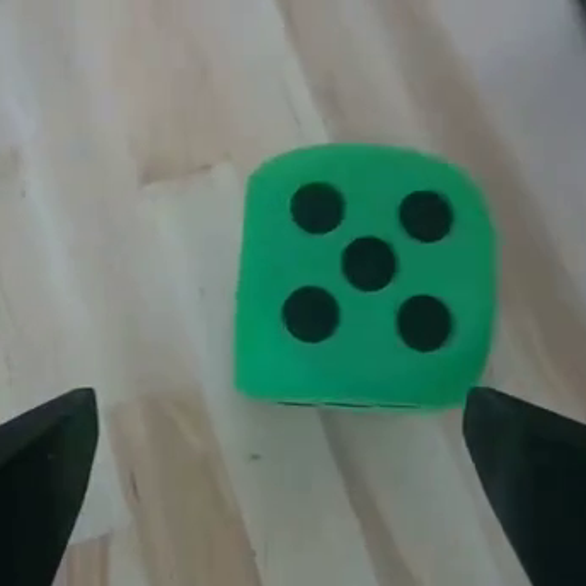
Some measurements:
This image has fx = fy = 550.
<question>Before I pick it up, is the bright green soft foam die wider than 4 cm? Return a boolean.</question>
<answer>true</answer>
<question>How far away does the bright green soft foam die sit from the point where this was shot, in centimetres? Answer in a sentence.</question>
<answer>The z-distance from the camera to the bright green soft foam die is 16.1 cm.</answer>
